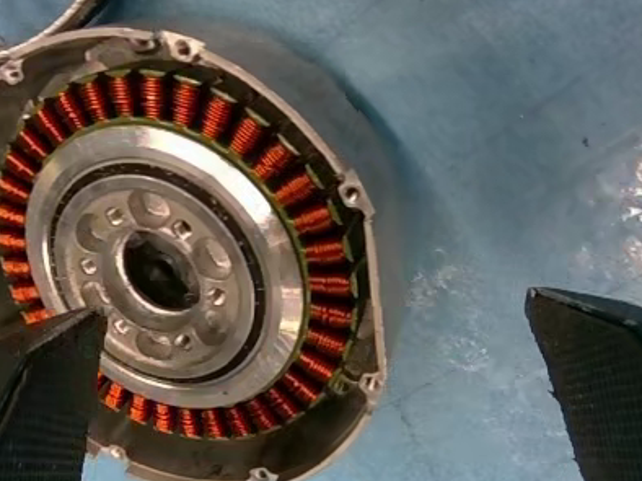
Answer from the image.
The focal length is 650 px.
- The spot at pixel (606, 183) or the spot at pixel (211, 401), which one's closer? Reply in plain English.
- The spot at pixel (606, 183) sits closer.
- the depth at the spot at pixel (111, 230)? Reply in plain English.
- About 13.7 centimetres.
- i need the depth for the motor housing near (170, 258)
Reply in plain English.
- Somewhere near 13.7 centimetres.
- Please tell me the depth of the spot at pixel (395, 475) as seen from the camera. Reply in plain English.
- The spot at pixel (395, 475) sits about 17.5 centimetres away.
